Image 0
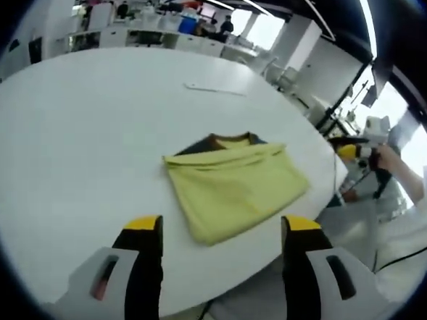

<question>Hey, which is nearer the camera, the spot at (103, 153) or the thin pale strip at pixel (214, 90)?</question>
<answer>The spot at (103, 153)</answer>
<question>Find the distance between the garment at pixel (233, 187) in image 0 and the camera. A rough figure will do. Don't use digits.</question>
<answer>Thirty centimetres</answer>
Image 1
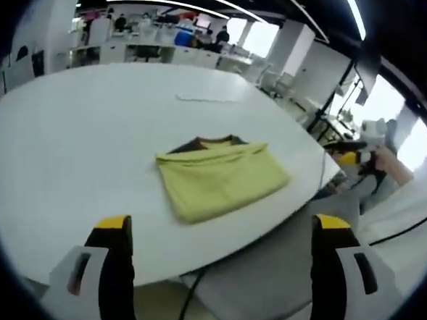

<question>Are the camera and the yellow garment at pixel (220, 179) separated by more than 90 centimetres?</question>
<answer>No</answer>
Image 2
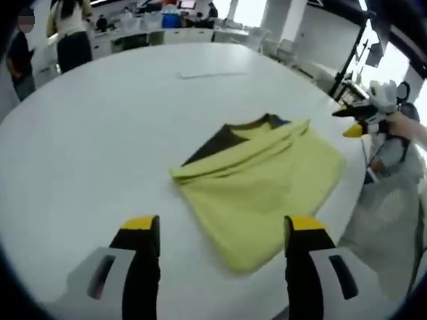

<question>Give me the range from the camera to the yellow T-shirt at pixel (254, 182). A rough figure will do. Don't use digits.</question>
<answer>Twenty-three centimetres</answer>
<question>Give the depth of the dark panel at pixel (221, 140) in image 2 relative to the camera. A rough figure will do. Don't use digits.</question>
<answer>Twenty-seven centimetres</answer>
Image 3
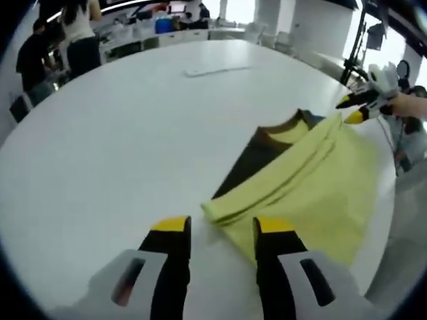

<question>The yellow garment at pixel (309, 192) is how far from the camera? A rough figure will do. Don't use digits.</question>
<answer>Sixteen centimetres</answer>
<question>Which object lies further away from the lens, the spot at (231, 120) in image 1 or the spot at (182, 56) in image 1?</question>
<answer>The spot at (182, 56) in image 1</answer>
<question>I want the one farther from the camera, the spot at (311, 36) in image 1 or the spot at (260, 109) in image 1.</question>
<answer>The spot at (311, 36) in image 1</answer>
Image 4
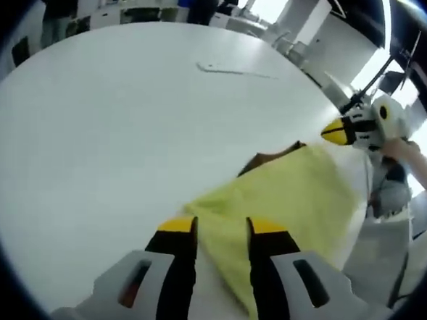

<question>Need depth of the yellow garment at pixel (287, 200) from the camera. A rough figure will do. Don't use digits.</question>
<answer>Twenty-one centimetres</answer>
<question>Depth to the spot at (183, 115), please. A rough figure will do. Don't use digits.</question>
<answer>Twenty-five centimetres</answer>
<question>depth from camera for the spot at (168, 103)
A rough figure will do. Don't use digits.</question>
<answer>Twenty-five centimetres</answer>
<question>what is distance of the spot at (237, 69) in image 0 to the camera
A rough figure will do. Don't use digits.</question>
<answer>Ninety-seven centimetres</answer>
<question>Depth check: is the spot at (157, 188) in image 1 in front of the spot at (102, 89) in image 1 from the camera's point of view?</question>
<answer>Yes</answer>
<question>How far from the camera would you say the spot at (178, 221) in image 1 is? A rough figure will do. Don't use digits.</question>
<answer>Twenty-eight centimetres</answer>
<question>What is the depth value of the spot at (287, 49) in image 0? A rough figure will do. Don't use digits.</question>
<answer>Three hundred fourteen centimetres</answer>
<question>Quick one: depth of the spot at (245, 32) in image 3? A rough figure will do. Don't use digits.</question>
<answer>One hundred eighty-three centimetres</answer>
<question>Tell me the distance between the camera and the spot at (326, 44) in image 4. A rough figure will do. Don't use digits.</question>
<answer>Two hundred fifty-five centimetres</answer>
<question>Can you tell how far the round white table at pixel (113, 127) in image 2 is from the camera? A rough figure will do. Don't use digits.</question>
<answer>Twenty-seven centimetres</answer>
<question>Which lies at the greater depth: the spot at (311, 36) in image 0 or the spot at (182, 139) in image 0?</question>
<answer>The spot at (311, 36) in image 0</answer>
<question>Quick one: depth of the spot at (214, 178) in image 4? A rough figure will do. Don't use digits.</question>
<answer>Twenty centimetres</answer>
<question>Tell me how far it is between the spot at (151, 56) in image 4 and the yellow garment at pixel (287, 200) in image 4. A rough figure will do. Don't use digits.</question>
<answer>Forty-six centimetres</answer>
